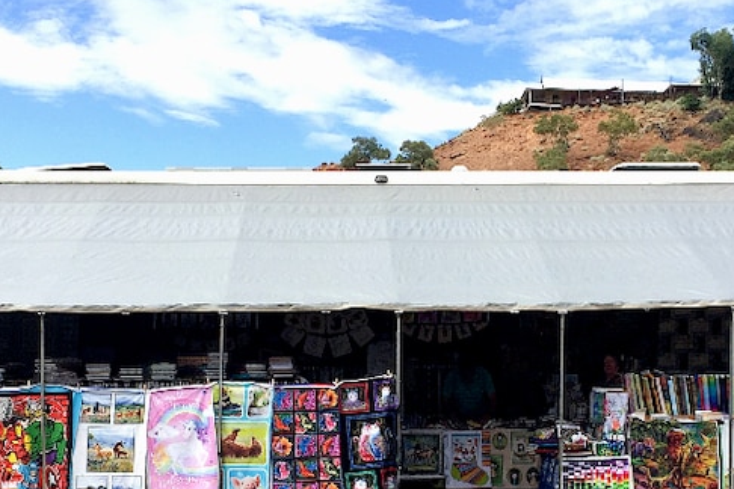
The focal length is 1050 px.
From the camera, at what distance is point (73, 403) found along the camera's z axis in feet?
30.9

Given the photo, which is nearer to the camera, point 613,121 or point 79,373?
point 79,373

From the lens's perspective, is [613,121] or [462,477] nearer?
[462,477]

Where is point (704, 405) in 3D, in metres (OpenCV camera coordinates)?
(3.27, 1.56, 10.14)

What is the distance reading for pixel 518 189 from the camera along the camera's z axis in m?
11.8

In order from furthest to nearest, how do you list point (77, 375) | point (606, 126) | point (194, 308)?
1. point (606, 126)
2. point (77, 375)
3. point (194, 308)

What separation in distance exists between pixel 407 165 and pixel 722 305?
4688 mm

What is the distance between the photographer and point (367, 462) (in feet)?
31.5

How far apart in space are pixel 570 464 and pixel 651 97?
186 ft

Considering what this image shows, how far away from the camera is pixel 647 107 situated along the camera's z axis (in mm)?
58782

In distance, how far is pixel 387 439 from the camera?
31.9 ft

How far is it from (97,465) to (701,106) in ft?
168

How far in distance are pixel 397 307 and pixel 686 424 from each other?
9.83 feet

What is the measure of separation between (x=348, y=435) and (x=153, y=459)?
174cm

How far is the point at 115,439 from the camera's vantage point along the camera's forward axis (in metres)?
9.42

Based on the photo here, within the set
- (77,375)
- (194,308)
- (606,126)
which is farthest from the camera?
(606,126)

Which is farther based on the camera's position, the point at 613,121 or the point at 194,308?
the point at 613,121

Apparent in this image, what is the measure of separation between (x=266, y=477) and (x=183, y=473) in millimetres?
733

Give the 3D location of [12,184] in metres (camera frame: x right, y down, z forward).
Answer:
(-3.88, -0.66, 11.68)

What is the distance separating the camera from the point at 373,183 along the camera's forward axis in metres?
11.8

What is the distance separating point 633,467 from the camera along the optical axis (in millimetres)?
9843

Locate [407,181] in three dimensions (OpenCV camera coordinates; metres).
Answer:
(0.45, -0.71, 11.85)

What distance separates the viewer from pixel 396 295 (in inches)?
375
